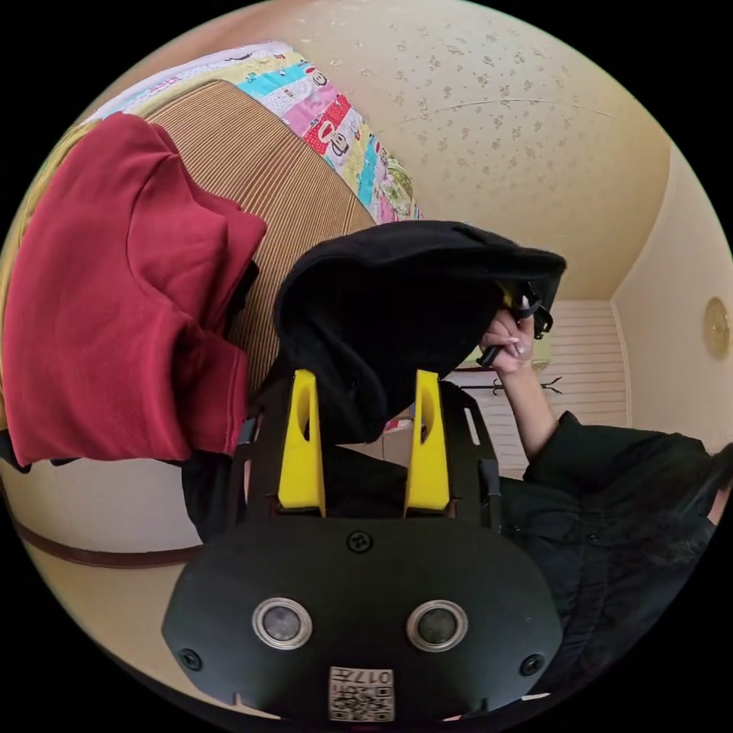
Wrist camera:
Compute the depth difference, pixel (274, 290) minus pixel (306, 557).

13.2in, approximately.

Estimate the distance that separates pixel (243, 307) and pixel (274, 290).

That's roughly 3.8in.

distance from camera to pixel (187, 359)?

I'd estimate 4.9in.

Using depth, how far is pixel (274, 285) from pixel (306, 557)?

Just about 17.2in.

Need to know the nearer one: pixel (243, 307) or pixel (220, 208).

Pixel (220, 208) is closer to the camera.

For this image, determine the depth of pixel (274, 285).

It's 14.8in away.

Guess how far pixel (320, 553) is from the lens.

Around 1.7in.

